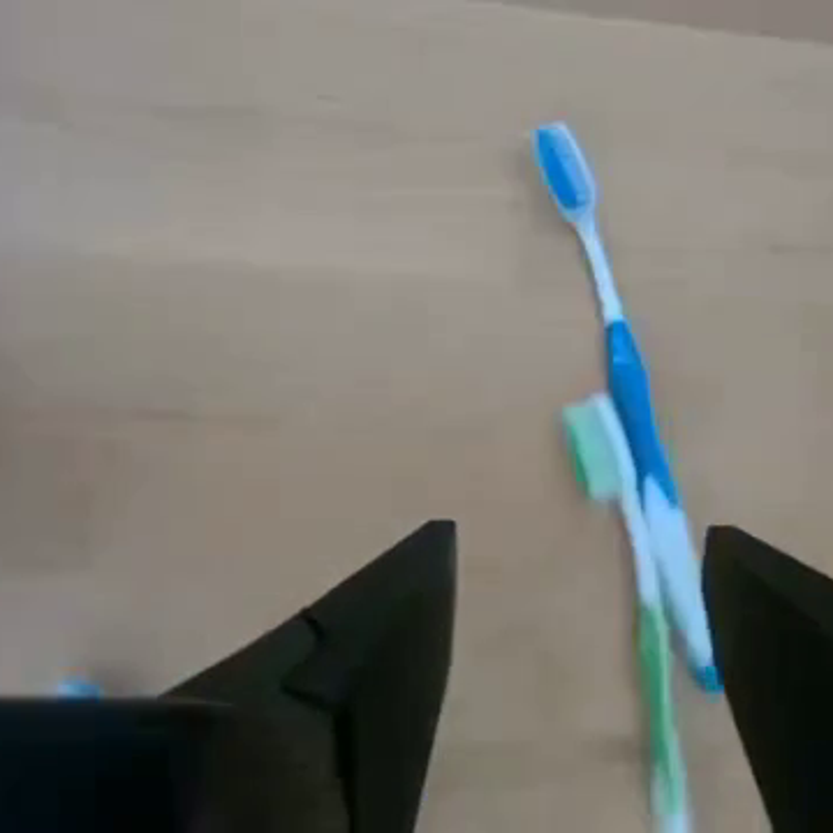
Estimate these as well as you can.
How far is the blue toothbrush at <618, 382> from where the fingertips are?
The gap is 133 millimetres.
